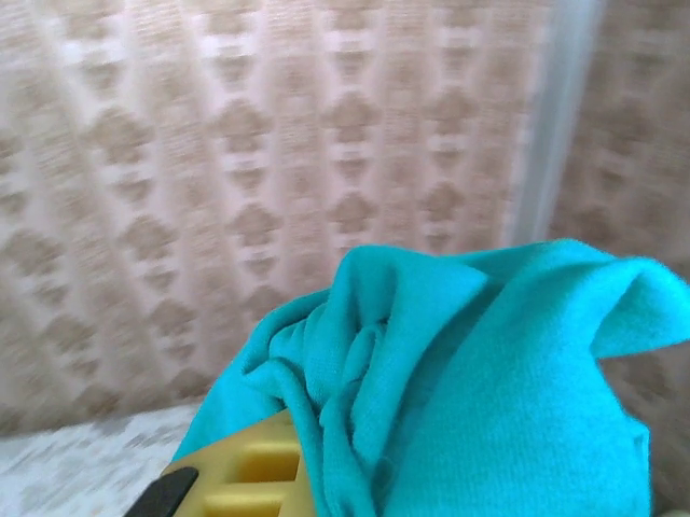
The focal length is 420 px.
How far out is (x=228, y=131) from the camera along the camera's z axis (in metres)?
0.52

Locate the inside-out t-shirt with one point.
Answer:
[474, 377]

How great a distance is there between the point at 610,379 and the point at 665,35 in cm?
42.1

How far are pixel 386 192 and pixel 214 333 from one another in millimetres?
344

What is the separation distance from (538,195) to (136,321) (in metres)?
0.63

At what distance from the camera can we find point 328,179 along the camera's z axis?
0.58 meters

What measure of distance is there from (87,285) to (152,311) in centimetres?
9.1

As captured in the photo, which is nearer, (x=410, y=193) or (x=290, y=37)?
(x=290, y=37)

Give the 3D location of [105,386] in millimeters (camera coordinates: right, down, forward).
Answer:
(-382, 201, 655)

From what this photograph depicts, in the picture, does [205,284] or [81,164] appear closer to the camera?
[81,164]

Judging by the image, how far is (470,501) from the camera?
0.175 ft

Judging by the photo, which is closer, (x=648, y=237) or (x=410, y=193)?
(x=648, y=237)

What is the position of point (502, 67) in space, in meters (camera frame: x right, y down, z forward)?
(0.208, -0.256, 0.561)

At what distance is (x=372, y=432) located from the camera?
66 mm

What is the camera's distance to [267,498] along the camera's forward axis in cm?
5.8

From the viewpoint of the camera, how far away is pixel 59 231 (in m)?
0.53

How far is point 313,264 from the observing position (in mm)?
642

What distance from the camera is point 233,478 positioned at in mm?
62
